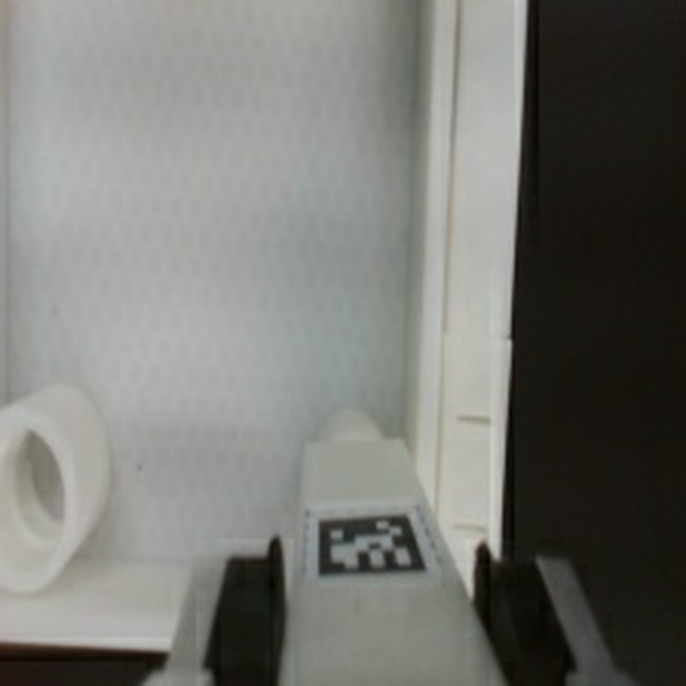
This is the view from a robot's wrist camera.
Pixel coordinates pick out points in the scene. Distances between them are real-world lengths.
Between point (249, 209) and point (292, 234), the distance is 1.6 cm.
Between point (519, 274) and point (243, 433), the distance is 10.9 cm.
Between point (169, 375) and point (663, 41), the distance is 19.7 cm.
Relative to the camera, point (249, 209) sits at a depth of 17.4 cm.
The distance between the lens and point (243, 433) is 17.9 cm.
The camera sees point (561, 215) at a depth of 18.4 cm.
